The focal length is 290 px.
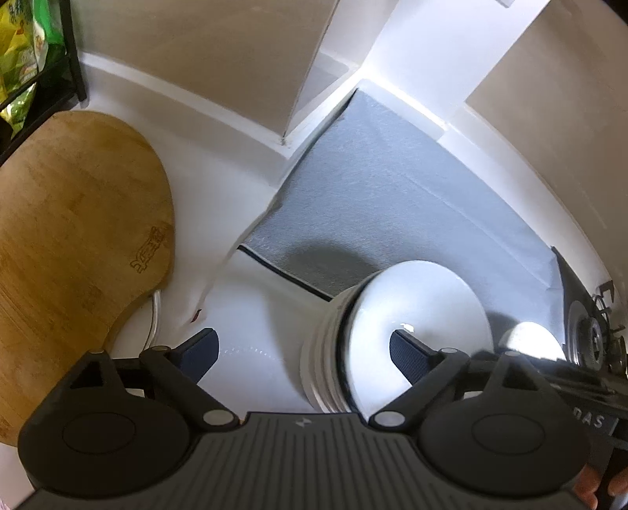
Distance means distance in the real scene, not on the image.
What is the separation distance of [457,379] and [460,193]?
355 millimetres

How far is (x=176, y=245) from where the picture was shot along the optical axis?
0.220 metres

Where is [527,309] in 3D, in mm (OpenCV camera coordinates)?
(324, 63, 336)

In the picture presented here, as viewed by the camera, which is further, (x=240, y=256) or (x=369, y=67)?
(x=369, y=67)

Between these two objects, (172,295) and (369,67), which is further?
(369,67)

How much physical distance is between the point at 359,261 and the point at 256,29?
21.4 centimetres

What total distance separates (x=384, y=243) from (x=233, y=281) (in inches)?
6.05

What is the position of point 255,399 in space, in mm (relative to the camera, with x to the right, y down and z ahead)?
(-37, 98, 199)

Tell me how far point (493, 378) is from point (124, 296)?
220mm

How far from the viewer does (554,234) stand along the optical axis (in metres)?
0.463

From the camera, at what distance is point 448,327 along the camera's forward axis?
0.164m

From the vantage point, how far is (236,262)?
9.15 inches

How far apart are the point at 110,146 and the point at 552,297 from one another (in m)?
0.649

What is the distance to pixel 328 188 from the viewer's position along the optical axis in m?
0.283

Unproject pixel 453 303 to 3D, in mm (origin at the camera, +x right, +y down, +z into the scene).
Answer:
(91, 22, 164)

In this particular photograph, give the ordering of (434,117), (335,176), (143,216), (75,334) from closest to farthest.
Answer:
1. (75,334)
2. (143,216)
3. (335,176)
4. (434,117)

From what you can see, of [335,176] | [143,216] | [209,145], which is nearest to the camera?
[143,216]

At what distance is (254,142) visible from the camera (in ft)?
0.731

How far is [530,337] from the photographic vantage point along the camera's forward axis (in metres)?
0.256

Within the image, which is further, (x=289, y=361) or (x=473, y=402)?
(x=289, y=361)

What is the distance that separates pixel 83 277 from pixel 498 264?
466 mm

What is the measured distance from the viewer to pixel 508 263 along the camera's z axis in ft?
1.151

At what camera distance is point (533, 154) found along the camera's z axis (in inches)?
16.15
